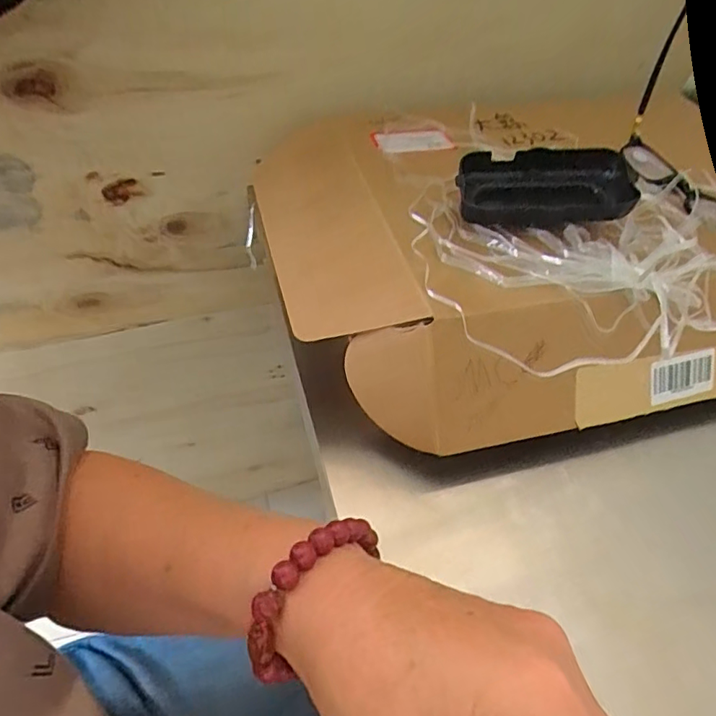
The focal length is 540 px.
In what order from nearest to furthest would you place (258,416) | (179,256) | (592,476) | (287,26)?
(592,476) < (287,26) < (179,256) < (258,416)

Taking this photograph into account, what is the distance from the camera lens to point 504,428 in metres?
0.33

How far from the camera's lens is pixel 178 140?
18.75 inches

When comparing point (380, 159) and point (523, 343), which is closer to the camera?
point (523, 343)

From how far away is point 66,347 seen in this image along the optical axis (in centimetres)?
61.9

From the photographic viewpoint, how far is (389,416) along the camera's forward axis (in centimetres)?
32.9

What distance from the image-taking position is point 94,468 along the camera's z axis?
28.8 centimetres

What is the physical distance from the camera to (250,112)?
0.49 meters

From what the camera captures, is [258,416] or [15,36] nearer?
[15,36]

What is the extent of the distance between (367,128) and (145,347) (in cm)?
39.0

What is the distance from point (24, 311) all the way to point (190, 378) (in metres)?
0.24

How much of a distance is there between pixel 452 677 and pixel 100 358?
1.980 ft

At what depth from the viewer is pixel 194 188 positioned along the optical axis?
1.702 ft

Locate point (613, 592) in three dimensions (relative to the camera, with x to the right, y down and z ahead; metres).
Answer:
(0.144, 0.132, 0.305)

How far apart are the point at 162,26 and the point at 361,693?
40.8 centimetres

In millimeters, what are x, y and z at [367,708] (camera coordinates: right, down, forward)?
(3, 109, 169)

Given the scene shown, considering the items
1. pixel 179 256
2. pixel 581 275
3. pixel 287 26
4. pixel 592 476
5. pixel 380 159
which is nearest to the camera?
pixel 581 275

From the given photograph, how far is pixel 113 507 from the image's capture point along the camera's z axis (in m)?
0.27

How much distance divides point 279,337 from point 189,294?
0.522 ft

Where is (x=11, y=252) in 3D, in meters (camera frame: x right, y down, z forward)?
(-0.318, -0.096, 0.497)

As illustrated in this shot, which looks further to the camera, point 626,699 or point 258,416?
point 258,416

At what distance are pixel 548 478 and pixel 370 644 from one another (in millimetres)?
208

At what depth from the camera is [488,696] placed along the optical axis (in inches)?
6.21
